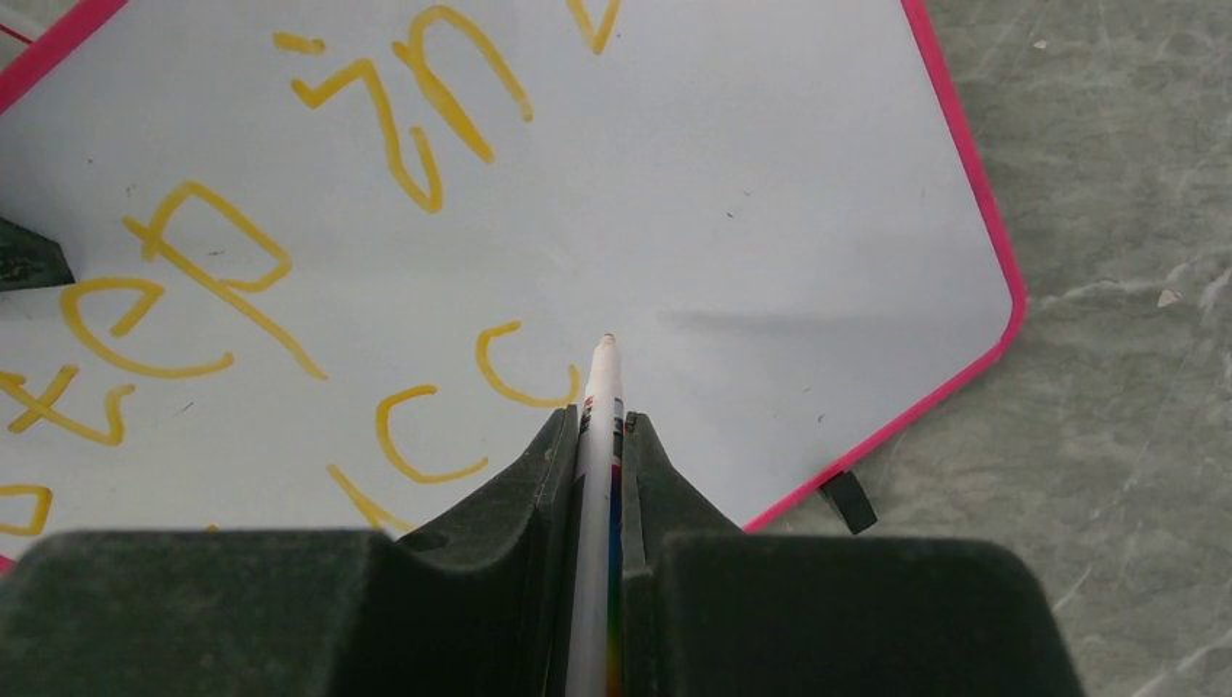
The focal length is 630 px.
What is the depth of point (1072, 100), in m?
0.30
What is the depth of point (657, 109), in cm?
19.3
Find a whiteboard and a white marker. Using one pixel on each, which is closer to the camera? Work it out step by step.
Whiteboard: pixel (369, 199), depth ≈ 18.5 cm
White marker: pixel (600, 431), depth ≈ 12.0 cm
Comparison: 12.0 < 18.5
Answer: white marker
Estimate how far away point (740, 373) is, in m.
0.24
